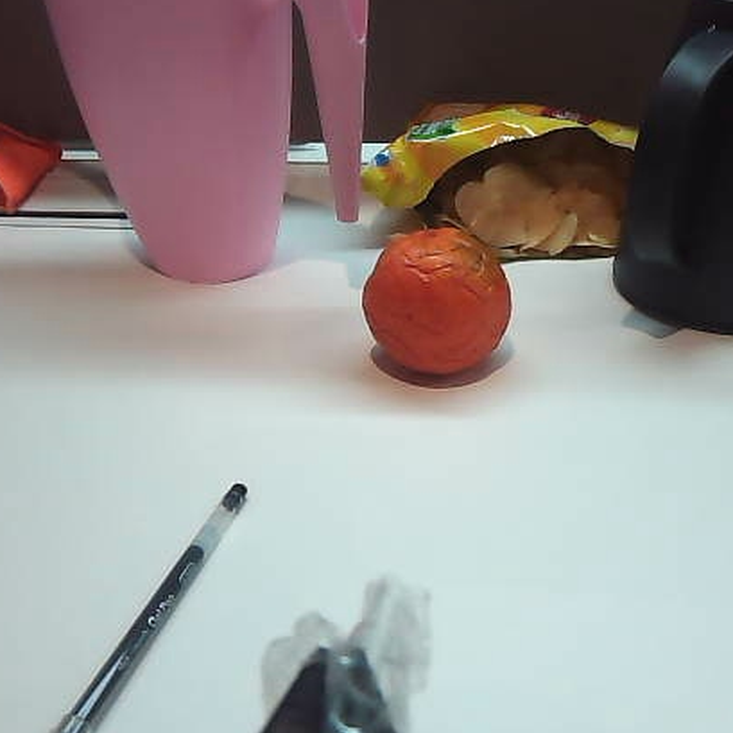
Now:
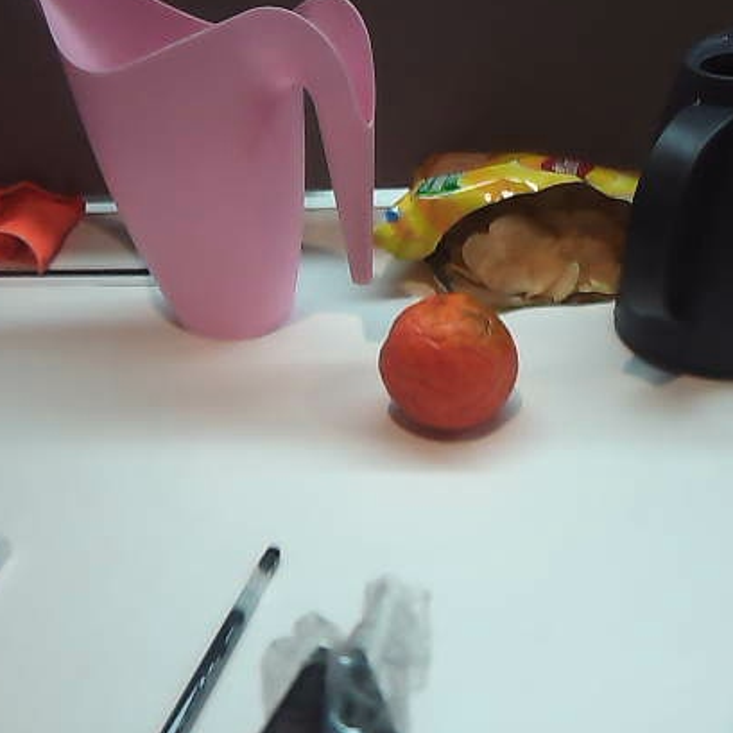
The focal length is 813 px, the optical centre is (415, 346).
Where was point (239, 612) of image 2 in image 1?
[198, 548]
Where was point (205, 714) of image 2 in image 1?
[152, 655]
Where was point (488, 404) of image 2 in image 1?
[478, 345]
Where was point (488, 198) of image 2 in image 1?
[484, 142]
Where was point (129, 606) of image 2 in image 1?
[79, 541]
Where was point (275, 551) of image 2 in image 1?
[241, 487]
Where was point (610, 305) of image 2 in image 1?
[609, 260]
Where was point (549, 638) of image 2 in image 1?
[536, 584]
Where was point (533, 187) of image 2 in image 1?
[531, 132]
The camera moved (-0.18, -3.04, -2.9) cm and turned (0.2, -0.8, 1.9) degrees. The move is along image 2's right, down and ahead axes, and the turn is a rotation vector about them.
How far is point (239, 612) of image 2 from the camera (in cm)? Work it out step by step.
In image 1: (198, 548)
Lens distortion: small
Corrected for the turn = (198, 548) rotated by (-0.2, 0.8, -1.9) degrees = (217, 557)
Disparity in y = 557 - 612 = -55 px
Pixels from centre = 557 - 346 = 211 px
Depth = (focal length * move down - pixels from centre * move ahead) / disparity = (813 * (-3.04) - 211 * (-2.9)) / (-55) = (-2471.52 - (-611.9)) / (-55) = -1859.62 / (-55) = 33.8 cm
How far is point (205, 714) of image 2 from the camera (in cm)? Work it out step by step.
In image 1: (152, 655)
Lens distortion: small
Corrected for the turn = (152, 655) rotated by (-0.2, 0.8, -1.9) degrees = (175, 665)
Disparity in y = 665 - 714 = -49 px
Pixels from centre = 665 - 346 = 319 px
Depth = (focal length * move down - pixels from centre * move ahead) / disparity = (813 * (-3.04) - 319 * (-2.9)) / (-49) = (-2471.52 - (-925.1)) / (-49) = -1546.42 / (-49) = 31.6 cm
